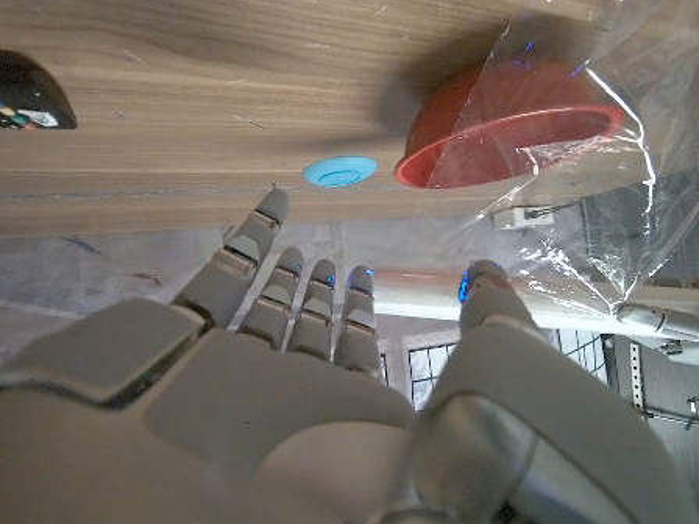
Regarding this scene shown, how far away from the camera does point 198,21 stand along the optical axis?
7.16 inches

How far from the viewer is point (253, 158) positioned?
0.374 m

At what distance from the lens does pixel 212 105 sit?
0.262 metres

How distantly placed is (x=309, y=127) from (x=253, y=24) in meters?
0.130

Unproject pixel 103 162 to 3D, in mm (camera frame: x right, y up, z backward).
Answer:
(-245, 91, -334)

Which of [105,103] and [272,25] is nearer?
[272,25]

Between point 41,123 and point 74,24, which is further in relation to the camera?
point 41,123

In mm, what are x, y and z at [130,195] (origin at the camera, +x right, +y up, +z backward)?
(-287, 80, -440)

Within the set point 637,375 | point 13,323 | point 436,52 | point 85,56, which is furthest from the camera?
point 637,375

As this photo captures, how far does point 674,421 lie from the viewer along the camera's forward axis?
71.00 inches

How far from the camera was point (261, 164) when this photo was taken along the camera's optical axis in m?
0.396

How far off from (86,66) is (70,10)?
0.044m

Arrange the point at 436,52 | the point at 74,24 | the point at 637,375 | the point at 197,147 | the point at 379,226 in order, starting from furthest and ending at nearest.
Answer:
1. the point at 637,375
2. the point at 379,226
3. the point at 197,147
4. the point at 436,52
5. the point at 74,24

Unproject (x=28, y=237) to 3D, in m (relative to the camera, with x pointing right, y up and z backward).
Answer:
(-0.570, 0.039, -0.586)

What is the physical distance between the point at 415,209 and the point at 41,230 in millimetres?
702

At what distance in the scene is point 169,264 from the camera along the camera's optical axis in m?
0.665

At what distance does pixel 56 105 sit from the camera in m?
0.198

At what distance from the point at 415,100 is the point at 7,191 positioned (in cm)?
44.3

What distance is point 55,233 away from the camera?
57.8 centimetres

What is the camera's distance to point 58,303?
1.940 feet

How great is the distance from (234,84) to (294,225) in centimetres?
53.3

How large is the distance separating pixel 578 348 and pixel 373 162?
0.971 m

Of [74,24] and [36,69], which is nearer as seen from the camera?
[74,24]
